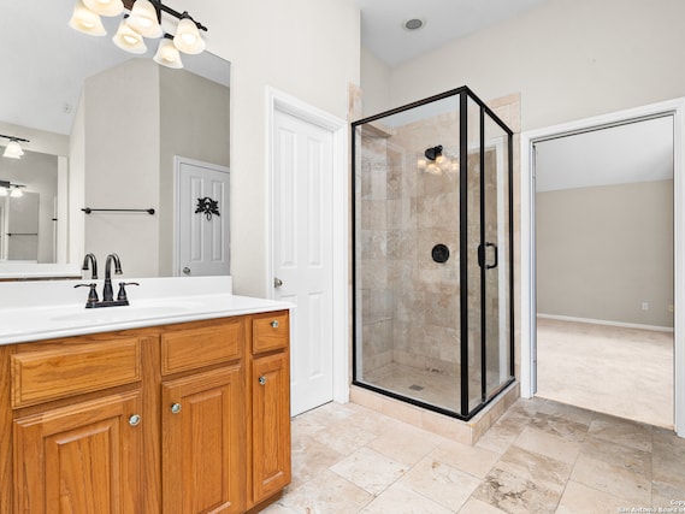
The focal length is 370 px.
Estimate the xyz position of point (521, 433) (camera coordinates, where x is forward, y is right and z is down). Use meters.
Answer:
(2.25, 1.09, 1.08)

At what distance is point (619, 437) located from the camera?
2.22 m

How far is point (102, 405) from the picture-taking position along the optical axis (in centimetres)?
106

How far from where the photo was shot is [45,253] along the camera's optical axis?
1.49 m

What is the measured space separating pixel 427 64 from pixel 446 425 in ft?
9.88

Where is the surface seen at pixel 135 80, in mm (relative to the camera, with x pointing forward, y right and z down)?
(1698, -968, -826)

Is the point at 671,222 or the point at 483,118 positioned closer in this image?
the point at 483,118

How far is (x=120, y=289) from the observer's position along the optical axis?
5.12ft

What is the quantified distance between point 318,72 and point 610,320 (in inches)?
243

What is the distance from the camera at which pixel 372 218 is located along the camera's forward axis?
290 cm

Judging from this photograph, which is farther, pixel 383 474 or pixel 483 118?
pixel 483 118

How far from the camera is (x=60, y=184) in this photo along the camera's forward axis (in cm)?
154

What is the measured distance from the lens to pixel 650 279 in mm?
5650

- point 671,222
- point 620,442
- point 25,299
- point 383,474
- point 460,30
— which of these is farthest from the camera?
point 671,222

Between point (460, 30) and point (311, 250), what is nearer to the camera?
point (311, 250)

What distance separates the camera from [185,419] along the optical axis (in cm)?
125

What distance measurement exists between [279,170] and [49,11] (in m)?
1.27

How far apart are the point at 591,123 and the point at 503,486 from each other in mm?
2329

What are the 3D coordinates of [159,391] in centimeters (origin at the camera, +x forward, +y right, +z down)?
(119, -60, 44)

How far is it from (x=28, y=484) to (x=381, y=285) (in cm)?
235

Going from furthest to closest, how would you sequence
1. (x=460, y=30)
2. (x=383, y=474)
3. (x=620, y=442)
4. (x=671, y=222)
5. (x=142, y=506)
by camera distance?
(x=671, y=222) > (x=460, y=30) > (x=620, y=442) > (x=383, y=474) > (x=142, y=506)

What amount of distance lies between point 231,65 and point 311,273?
136 centimetres

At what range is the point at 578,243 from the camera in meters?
6.35
